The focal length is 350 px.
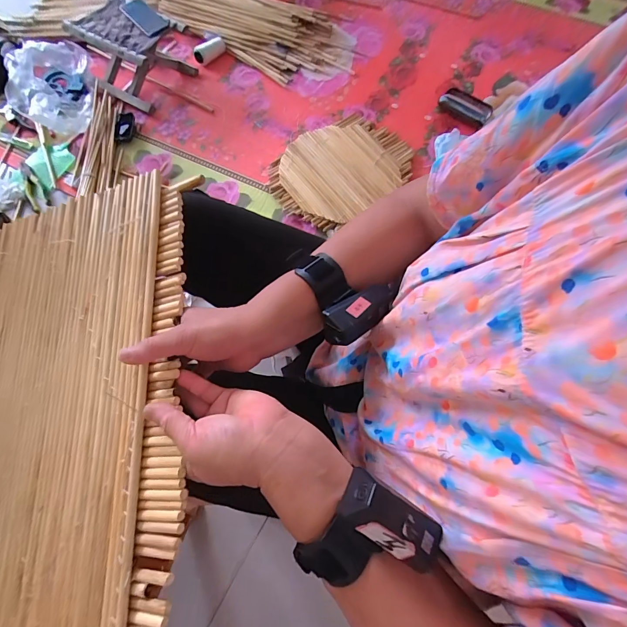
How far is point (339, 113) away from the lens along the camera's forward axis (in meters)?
1.071

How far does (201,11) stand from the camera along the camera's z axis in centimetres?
105.7

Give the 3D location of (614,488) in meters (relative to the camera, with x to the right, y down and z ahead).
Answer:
(0.125, 0.073, 0.161)

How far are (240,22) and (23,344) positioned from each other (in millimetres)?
1218

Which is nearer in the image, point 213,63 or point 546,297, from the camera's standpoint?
point 546,297

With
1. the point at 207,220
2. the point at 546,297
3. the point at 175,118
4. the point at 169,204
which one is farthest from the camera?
the point at 175,118

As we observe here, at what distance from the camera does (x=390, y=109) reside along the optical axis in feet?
3.628

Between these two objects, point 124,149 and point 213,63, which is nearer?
point 124,149

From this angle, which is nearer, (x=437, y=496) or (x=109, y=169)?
(x=437, y=496)

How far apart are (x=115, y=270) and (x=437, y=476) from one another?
344 mm

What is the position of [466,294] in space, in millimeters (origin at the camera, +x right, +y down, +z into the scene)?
(100, -13, 242)

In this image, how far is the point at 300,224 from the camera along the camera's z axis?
92.0cm

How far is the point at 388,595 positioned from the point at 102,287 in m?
0.360

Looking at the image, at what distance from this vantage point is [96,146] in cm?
91.1

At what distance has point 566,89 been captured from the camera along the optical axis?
216mm

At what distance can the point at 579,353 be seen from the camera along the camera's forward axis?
0.564ft

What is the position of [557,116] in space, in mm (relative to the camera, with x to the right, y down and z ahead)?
(148, -122, 224)

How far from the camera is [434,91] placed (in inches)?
45.50

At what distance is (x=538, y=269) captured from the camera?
202 mm

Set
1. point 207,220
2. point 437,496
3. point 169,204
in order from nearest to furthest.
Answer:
point 437,496
point 169,204
point 207,220

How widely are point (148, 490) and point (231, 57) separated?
1.260 meters

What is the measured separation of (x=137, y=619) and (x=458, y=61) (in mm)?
1574

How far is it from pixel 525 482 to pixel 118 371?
31.4 cm
